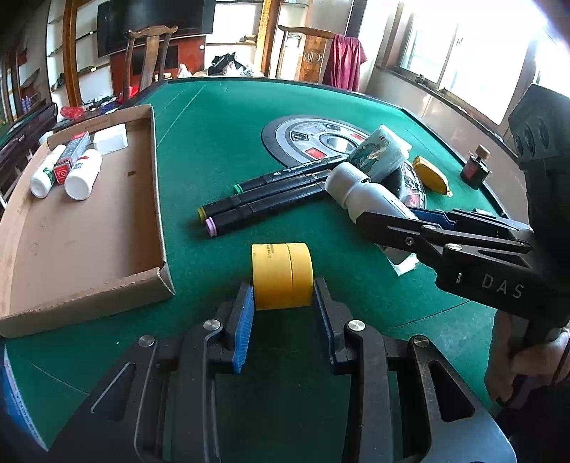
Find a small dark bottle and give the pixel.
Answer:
(476, 167)

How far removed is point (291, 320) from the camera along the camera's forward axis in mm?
136

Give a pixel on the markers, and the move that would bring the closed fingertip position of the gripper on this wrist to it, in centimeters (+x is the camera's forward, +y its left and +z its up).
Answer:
[267, 199], offset (5.3, 1.2, 6.3)

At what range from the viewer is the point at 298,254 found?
118 millimetres

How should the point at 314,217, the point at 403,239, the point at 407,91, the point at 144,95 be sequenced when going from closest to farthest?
1. the point at 403,239
2. the point at 314,217
3. the point at 144,95
4. the point at 407,91

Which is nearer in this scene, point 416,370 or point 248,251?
point 416,370

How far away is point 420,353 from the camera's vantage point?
0.058 meters

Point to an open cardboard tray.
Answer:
(89,232)

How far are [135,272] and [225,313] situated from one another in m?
0.095

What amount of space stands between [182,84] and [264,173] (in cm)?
49.4

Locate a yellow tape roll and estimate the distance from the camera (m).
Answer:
(281, 274), 0.112 m

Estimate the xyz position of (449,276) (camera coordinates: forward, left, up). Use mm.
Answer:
(67, -66, -17)

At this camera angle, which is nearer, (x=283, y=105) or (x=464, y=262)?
(x=464, y=262)

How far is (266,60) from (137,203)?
2.176m

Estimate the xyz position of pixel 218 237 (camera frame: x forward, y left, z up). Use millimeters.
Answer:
(169, 51, -3)

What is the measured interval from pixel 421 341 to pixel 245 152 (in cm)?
25.5

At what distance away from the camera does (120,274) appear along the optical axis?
5.03 inches

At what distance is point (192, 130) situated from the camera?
0.280m

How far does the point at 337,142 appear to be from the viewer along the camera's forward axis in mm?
308

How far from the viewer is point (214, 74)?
1.479m

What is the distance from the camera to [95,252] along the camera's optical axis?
131 millimetres
